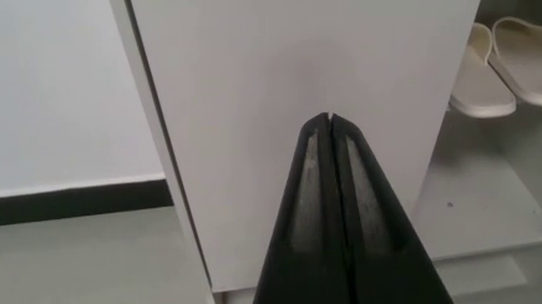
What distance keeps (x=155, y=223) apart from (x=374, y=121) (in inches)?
23.27

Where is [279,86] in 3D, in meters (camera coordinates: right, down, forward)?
(0.007, -0.053, 0.327)

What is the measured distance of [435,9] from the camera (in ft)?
0.977

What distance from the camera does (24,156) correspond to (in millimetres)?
740

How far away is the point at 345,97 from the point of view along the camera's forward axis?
1.129 feet

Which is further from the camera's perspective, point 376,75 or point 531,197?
point 531,197

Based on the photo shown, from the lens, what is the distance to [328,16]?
11.45 inches

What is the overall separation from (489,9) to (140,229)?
74.6cm

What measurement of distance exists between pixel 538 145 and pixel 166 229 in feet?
2.243

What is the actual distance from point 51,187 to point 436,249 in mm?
697

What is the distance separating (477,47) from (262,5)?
366 mm

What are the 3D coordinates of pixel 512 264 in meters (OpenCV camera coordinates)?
(0.432, 0.202, 0.699)

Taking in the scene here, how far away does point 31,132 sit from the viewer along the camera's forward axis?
0.707m

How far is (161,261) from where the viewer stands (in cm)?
77.2

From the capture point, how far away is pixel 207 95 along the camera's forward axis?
32.2 centimetres

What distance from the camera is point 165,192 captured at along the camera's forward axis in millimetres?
828

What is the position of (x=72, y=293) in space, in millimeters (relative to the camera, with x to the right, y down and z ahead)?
(-347, 248, 737)

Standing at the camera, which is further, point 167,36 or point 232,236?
point 232,236

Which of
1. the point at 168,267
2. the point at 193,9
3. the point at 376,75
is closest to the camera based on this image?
the point at 193,9

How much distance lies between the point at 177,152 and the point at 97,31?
0.340 metres

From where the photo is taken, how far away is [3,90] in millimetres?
648

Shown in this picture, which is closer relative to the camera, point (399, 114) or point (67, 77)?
point (399, 114)

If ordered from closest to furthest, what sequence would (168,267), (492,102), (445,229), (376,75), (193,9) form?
1. (193,9)
2. (376,75)
3. (492,102)
4. (445,229)
5. (168,267)
